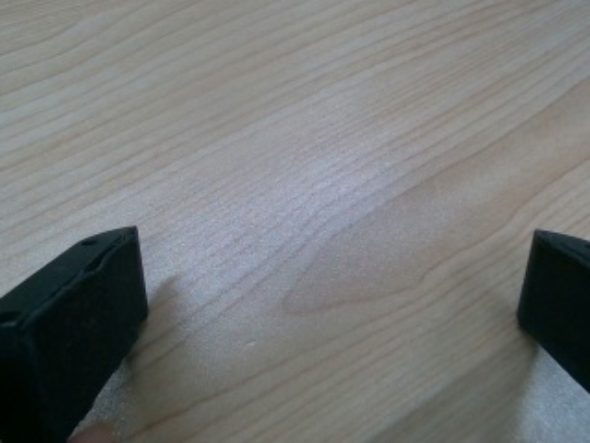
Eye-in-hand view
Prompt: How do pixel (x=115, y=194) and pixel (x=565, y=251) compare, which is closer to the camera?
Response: Should be pixel (x=565, y=251).

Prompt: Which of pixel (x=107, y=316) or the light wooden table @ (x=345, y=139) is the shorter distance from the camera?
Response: Pixel (x=107, y=316) is closer.

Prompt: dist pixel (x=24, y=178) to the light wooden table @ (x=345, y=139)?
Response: 0.095m

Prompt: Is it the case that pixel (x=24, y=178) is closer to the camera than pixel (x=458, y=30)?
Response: Yes.

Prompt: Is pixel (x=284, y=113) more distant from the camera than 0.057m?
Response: Yes.

